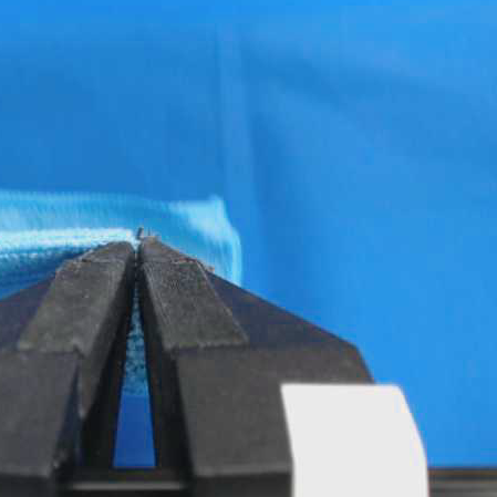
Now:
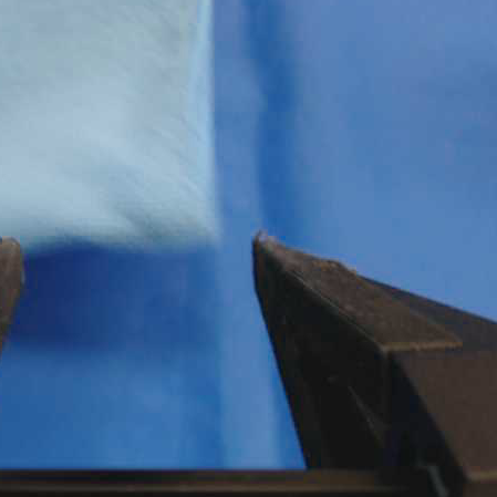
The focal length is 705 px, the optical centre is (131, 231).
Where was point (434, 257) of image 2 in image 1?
out of view
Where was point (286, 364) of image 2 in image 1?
on the gripper
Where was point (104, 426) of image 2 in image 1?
out of view
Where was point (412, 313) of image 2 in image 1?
on the gripper
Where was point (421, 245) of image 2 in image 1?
out of view
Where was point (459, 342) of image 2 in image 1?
on the gripper
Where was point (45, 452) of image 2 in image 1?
out of view
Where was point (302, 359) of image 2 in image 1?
on the gripper
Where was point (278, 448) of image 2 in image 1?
out of view
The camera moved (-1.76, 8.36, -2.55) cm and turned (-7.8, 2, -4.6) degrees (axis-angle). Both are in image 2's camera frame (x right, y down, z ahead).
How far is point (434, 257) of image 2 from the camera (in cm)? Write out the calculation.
Match in image 1: out of view, so can't triangulate
Depth by eye ≈ 22.6 cm
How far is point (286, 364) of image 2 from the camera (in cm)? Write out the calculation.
Match in image 1: it moves with the camera, so can't triangulate
Depth by eye ≈ 14.1 cm
